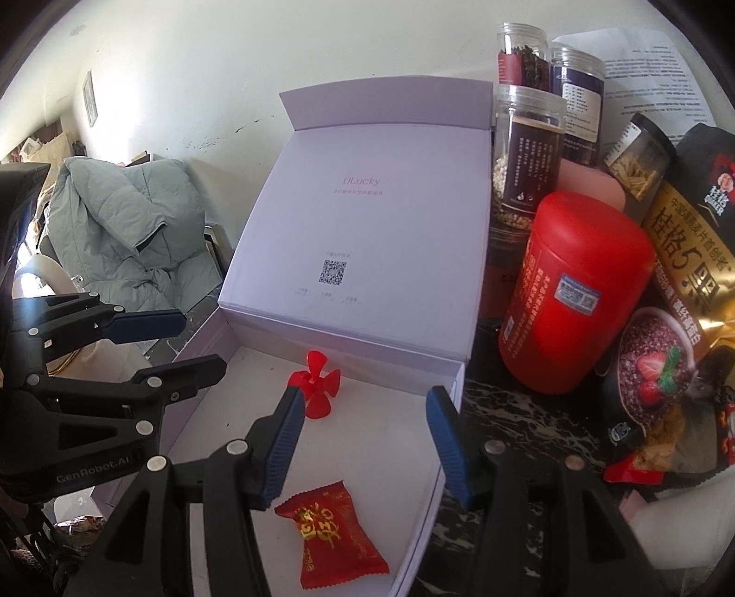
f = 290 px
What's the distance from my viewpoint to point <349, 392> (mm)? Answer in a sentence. In camera coordinates, point <349, 392> has a depth of 232 mm.
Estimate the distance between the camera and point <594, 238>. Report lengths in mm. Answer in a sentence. Point <594, 238> is at a depth of 129 mm.
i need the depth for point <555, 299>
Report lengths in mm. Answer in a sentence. The depth at point <555, 299> is 162 mm.
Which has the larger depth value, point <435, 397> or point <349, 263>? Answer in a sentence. Between point <435, 397> and point <349, 263>, the object deeper in the scene is point <349, 263>.
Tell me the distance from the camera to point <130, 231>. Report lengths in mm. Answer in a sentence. Point <130, 231> appears at a camera distance of 515 mm.
